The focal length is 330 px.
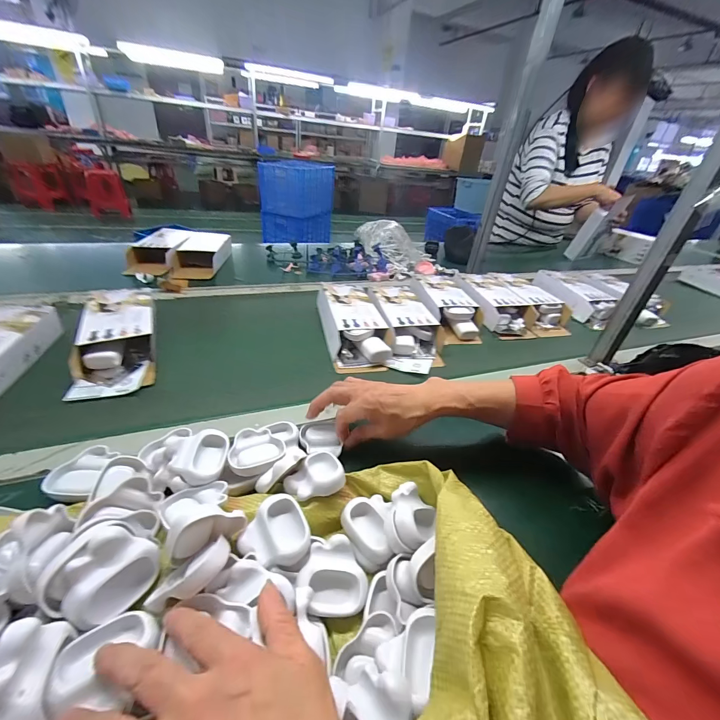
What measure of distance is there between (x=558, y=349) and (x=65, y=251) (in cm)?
132.1

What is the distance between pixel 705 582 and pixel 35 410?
66.6 cm

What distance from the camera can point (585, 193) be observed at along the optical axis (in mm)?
1170

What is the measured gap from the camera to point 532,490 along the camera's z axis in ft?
1.385

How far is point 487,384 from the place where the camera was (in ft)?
1.386

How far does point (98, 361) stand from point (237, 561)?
392mm

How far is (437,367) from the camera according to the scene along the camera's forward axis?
0.611 meters

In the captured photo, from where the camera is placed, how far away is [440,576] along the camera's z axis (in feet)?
0.732

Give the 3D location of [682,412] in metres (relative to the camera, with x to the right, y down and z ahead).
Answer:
(0.218, 0.035, 0.223)

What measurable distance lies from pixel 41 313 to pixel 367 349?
0.532 m

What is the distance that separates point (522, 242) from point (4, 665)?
1.679 meters

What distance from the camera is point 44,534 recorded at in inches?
10.05

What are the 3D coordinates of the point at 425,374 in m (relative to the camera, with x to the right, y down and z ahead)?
(0.114, 0.025, 0.569)

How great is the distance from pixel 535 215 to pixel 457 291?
855 millimetres

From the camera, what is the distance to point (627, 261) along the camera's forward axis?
52.07 inches

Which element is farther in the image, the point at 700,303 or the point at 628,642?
the point at 700,303

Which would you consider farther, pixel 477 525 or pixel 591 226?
pixel 591 226

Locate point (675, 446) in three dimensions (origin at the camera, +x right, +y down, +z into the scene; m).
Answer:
(0.215, 0.059, 0.224)

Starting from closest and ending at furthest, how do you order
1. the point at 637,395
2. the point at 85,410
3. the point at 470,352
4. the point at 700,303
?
the point at 637,395 → the point at 85,410 → the point at 470,352 → the point at 700,303

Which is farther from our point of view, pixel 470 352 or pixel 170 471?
pixel 470 352

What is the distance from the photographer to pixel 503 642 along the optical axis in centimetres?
17.9

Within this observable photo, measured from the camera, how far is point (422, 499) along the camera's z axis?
357 mm

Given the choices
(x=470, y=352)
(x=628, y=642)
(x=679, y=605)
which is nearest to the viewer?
(x=679, y=605)
